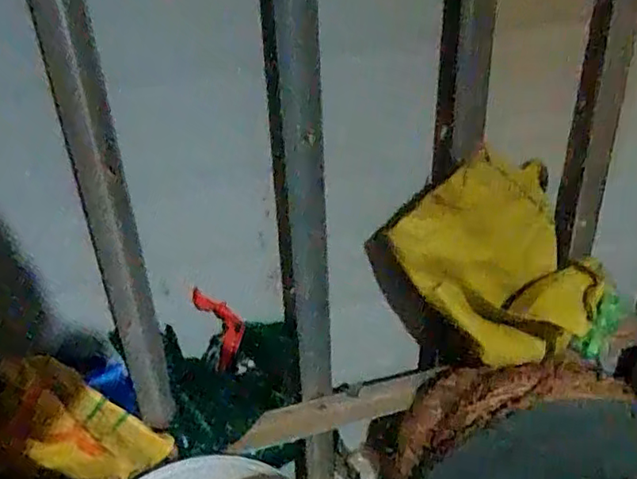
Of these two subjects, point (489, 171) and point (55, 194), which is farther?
point (489, 171)

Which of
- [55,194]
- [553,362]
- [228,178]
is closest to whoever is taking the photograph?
[55,194]

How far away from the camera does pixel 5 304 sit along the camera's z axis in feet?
1.799

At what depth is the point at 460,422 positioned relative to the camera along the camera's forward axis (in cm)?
74.0

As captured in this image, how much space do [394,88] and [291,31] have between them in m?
0.127

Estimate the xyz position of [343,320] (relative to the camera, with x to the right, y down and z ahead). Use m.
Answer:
(0.034, 0.110, 0.792)

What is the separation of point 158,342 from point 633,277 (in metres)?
0.681

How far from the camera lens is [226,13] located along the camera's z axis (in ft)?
1.635

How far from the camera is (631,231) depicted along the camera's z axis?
2.577 ft

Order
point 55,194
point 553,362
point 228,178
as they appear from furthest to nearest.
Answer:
point 553,362 > point 228,178 > point 55,194

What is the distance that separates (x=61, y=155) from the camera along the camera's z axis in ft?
1.700

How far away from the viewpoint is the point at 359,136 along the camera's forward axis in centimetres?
71.1

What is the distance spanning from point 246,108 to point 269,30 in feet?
0.254

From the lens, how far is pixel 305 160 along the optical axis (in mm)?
576

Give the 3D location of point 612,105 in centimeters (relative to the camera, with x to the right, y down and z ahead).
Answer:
(26.8, -12.2, 53.5)

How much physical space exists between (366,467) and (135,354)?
1.240 ft

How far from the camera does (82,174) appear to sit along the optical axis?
0.525 meters

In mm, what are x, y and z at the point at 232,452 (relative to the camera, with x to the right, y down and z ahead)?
(-99, 244, 674)

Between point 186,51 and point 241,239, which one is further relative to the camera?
point 241,239

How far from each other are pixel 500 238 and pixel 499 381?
17.9 cm

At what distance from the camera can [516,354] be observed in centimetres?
71.2

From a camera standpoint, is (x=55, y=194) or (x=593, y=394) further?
(x=593, y=394)

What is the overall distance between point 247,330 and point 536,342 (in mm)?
343
